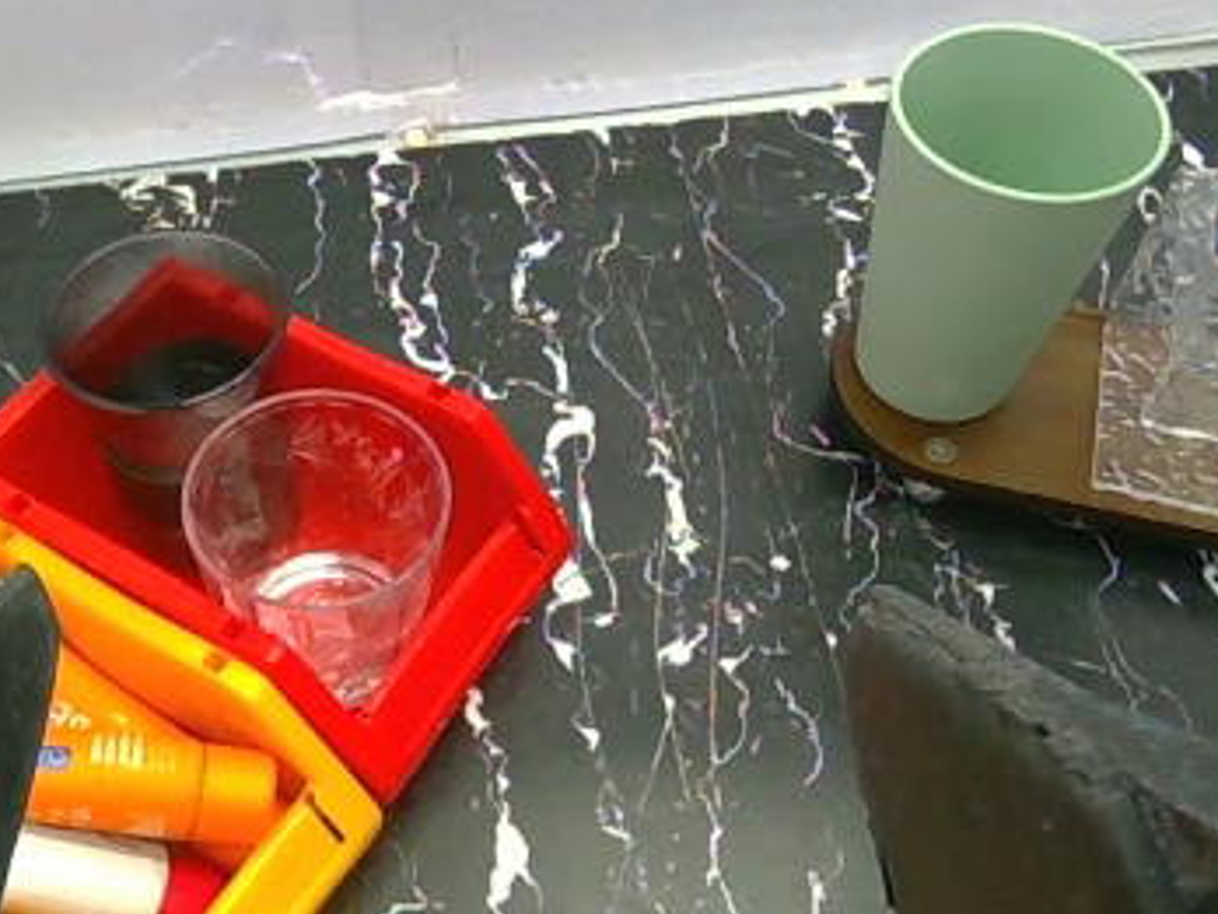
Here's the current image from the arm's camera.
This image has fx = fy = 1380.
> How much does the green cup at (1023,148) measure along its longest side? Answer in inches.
Around 5.4 inches
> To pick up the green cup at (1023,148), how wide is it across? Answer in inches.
Around 3.0 inches
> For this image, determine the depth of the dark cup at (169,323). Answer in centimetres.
Around 49.9 centimetres
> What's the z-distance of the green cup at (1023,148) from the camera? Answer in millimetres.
Around 486 millimetres
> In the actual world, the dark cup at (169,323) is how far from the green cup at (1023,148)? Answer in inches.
Around 12.3 inches
